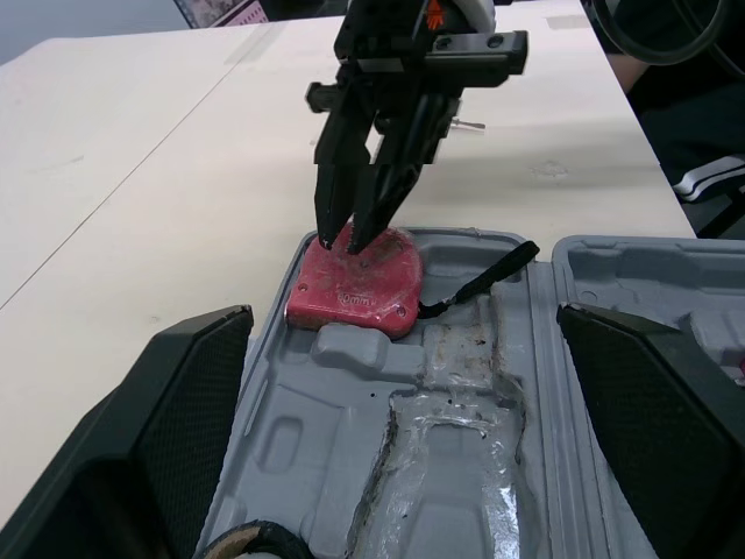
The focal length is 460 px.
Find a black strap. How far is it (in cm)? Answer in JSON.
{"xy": [518, 259], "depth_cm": 21.8}
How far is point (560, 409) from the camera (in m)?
0.172
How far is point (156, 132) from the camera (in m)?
0.461
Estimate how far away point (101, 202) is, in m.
0.378
